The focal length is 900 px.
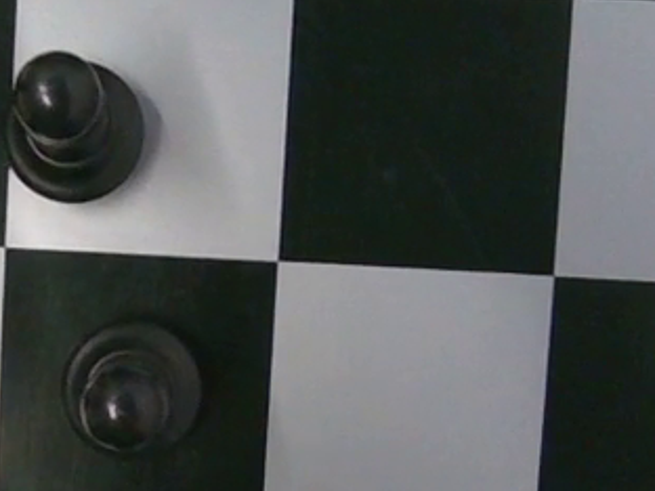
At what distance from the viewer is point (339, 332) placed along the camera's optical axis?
107mm

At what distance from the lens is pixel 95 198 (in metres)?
0.10

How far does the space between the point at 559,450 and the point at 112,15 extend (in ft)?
0.24

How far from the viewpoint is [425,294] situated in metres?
0.11

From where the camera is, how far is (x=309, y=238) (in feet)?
0.35

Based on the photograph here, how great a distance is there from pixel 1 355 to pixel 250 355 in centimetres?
2.9

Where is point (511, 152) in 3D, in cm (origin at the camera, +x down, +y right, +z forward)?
(-1.0, 2.0, 11.2)

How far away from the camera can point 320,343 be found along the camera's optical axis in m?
0.11

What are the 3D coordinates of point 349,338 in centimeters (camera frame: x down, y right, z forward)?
(1.1, 0.2, 10.7)

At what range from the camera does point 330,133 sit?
0.354 feet

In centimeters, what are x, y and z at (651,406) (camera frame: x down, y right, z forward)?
(1.9, 3.6, 11.3)

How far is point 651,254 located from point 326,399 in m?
0.04

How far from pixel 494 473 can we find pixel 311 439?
0.02 m

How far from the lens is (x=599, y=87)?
0.373 feet

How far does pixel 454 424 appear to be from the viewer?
109 millimetres

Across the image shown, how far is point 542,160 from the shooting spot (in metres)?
0.11

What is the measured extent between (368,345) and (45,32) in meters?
0.05
